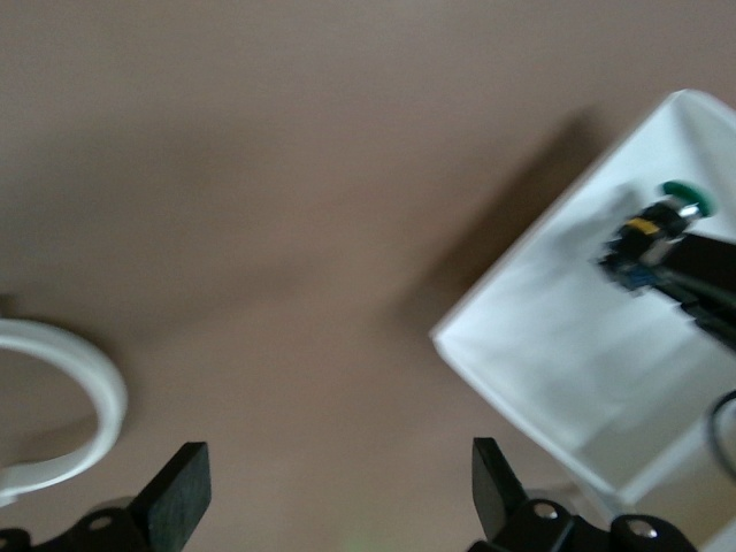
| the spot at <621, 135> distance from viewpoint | 40 centimeters |
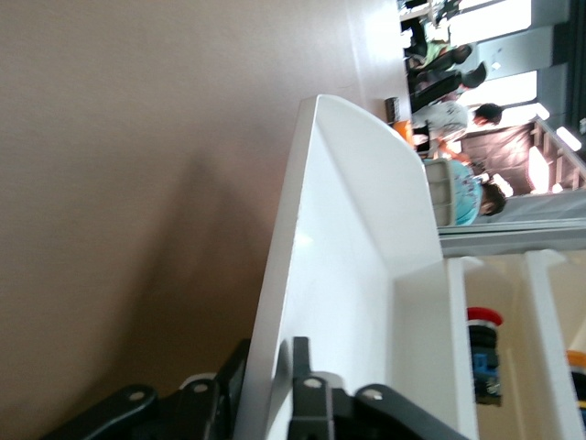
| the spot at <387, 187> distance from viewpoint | 28 centimeters |
